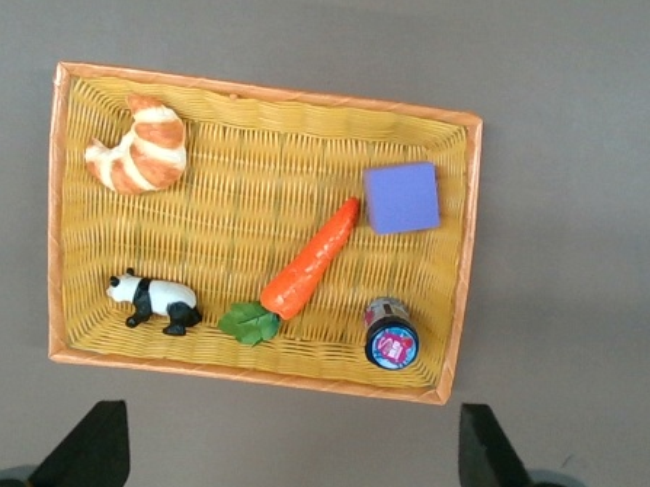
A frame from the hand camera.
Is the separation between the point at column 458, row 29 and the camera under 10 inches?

No.

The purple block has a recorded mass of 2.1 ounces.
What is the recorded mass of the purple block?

2.1 ounces

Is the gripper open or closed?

The gripper is open.

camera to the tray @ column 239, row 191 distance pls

22.9 inches.

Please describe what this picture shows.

A rectangular woven basket on a grey surface holds a croissant, a purple block, a carrot with green leaves, a panda figurine and a small jar, with two black gripper fingers visible at the bottom edge.

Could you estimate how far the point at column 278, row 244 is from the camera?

23.3 inches.

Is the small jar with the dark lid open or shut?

Shut

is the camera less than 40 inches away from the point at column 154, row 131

Yes.

